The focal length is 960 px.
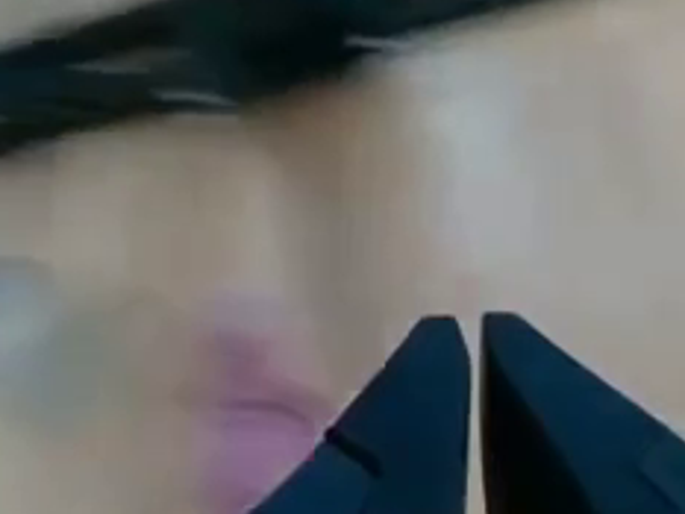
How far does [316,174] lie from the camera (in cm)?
49.9

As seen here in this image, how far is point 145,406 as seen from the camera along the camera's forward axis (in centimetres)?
46.8

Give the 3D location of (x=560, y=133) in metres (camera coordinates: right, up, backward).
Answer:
(0.109, 0.062, -0.468)

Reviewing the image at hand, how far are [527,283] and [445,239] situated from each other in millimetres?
47

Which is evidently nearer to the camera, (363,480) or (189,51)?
(363,480)

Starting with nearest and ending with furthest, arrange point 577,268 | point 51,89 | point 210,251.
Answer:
point 577,268 < point 210,251 < point 51,89

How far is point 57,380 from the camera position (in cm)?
48.8

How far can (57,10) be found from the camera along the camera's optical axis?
606 millimetres

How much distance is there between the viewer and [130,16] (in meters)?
0.56

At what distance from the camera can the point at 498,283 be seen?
0.44 meters

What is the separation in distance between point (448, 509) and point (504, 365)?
2.7 cm

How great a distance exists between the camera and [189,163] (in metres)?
0.53

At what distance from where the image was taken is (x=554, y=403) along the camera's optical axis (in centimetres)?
8.1

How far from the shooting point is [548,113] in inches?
18.70

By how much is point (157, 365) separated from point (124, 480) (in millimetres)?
56

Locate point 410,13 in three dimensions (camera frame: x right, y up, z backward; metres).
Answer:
(0.038, 0.134, -0.515)

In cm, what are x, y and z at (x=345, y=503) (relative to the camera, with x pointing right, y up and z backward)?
(0.0, -1.6, -6.5)

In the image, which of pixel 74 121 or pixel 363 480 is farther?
pixel 74 121

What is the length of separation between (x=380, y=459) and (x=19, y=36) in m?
0.58

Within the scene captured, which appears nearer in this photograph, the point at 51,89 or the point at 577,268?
the point at 577,268

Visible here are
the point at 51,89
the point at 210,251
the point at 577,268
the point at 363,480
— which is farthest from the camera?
the point at 51,89

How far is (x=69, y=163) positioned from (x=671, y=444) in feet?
1.70

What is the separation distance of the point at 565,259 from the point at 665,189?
58mm
